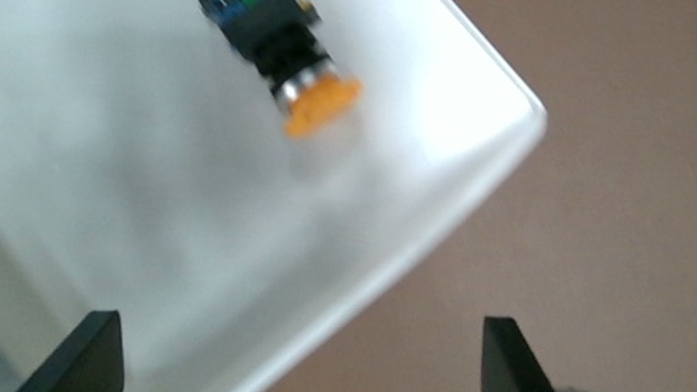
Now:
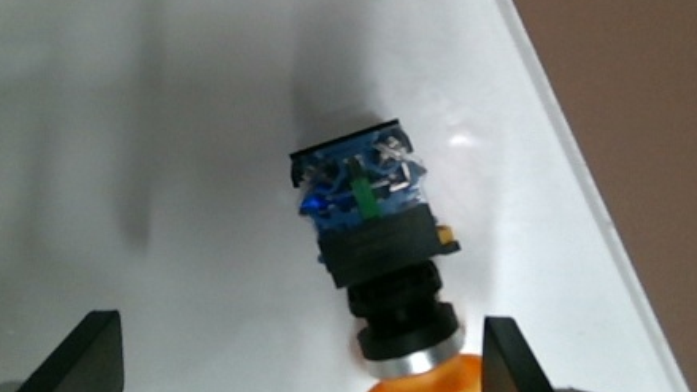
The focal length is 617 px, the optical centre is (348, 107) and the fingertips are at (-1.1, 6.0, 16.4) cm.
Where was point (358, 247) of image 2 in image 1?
[247, 25]
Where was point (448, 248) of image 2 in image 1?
[306, 9]
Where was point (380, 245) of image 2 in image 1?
[260, 19]
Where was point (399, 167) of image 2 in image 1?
out of view
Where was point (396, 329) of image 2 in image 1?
[286, 69]
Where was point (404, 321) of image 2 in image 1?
[290, 64]
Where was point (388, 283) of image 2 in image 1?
[273, 43]
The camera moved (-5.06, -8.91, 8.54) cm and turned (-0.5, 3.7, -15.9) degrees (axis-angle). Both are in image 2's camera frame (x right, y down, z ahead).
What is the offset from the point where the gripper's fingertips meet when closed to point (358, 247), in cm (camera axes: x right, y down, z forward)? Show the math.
Same point in image 1: (247, 25)
Lens distortion: small
Without the rotation = (247, 25) rotated by (0.5, -3.7, 15.9) degrees = (234, -12)
Disparity in y = -12 - 247 = -259 px
Pixels from centre = -12 - 107 = -119 px
Depth = (focal length * move down - pixels from centre * move ahead) / disparity = (617 * (-8.91) - (-119) * 8.54) / (-259) = (-5497.47 - (-1016.26)) / (-259) = -4481.21 / (-259) = 17.3 cm
Right of the camera = (x - centre x) * depth / focal length = (358 - 348) * 17.3 / 617 = 0.3 cm
Down from the camera = (y - centre y) * depth / focal length = (247 - 107) * 17.3 / 617 = 3.9 cm
Offset = (right, down, depth) - fingertips = (0.3, 3.9, 17.3) - (-1.1, 6.0, 16.4) = (1.4, -2.1, 0.9) cm
Between the fingers? no
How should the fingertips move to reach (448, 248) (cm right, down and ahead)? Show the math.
Same point in image 1: (306, 9)
Lens distortion: small
Without the rotation = (306, 9) rotated by (0.5, -3.7, 15.9) degrees = (296, -10)
Disparity in y = -10 - 248 = -258 px
Pixels from centre = -10 - 107 = -117 px
Depth = (focal length * move down - pixels from centre * move ahead) / disparity = (617 * (-8.91) - (-117) * 8.54) / (-258) = (-5497.47 - (-999.18)) / (-258) = -4498.29 / (-258) = 17.4 cm
Right of the camera = (x - centre x) * depth / focal length = (448 - 348) * 17.4 / 617 = 2.8 cm
Down from the camera = (y - centre y) * depth / focal length = (248 - 107) * 17.4 / 617 = 4.0 cm
Offset = (right, down, depth) - fingertips = (2.8, 4.0, 17.4) - (-1.1, 6.0, 16.4) = (3.9, -2.0, 1.0) cm
Between the fingers? maybe
